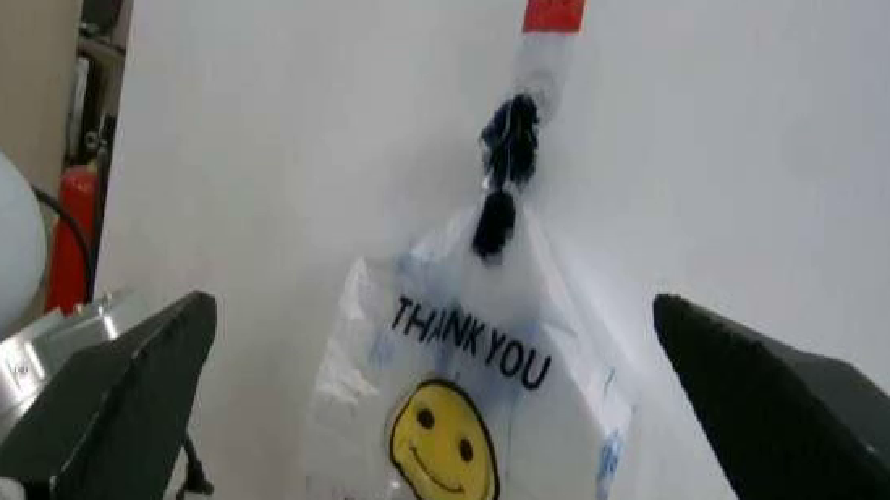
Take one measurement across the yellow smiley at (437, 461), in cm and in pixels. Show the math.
True size ~ 8.5 cm
Endpoints: (408, 482), (485, 428)
Apparent size = sqrt((485 - 408)**2 + (482 - 428)**2) = 94 px
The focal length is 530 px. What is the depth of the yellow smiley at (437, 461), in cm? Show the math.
Depth = focal length * true size / apparent size = 530 * 8.5 / 94 = 47.9 cm
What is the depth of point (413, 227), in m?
0.515
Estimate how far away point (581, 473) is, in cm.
35.8
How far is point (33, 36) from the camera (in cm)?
174.5
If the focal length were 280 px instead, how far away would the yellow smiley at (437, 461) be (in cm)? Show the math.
Depth = focal length * true size / apparent size = 280 * 8.5 / 94 = 25.3 cm
